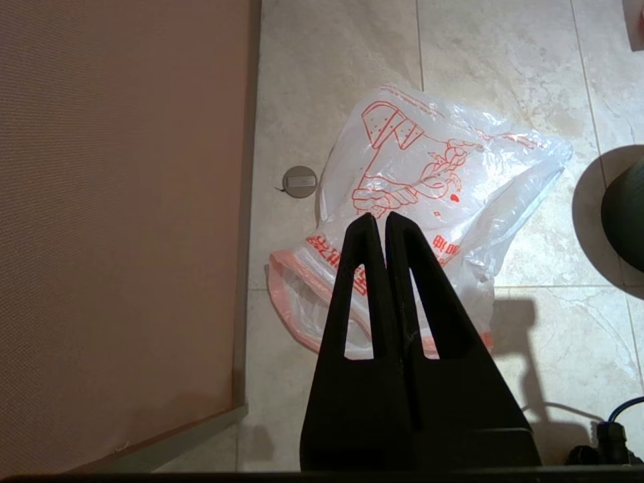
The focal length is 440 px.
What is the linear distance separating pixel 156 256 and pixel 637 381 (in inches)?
27.53

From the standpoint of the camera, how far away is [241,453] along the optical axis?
624mm

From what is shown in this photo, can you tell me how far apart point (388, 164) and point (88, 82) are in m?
0.421

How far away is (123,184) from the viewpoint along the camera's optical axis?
0.354m

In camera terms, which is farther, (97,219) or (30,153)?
(97,219)

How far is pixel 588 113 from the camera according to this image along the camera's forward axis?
2.545ft

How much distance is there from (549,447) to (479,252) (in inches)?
11.96

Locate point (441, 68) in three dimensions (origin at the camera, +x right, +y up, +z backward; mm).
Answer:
(222, 321, -806)

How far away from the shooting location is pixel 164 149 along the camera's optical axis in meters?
0.423

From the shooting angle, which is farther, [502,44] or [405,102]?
[502,44]

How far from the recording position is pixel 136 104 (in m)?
0.374

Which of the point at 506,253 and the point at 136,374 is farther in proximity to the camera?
the point at 506,253

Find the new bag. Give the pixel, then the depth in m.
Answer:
(449, 174), 0.695 m

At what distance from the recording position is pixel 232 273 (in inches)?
23.97

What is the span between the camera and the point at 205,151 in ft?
1.725

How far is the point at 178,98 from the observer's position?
457 millimetres

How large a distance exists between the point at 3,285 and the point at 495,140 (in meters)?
0.696

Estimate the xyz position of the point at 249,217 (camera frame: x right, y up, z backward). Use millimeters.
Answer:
(-116, 39, -705)
